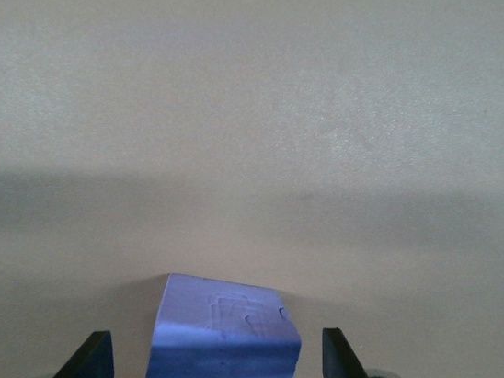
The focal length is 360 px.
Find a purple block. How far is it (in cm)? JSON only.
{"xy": [220, 350], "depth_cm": 14.6}
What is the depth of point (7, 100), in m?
0.180
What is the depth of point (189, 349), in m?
0.144
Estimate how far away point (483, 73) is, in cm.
20.0
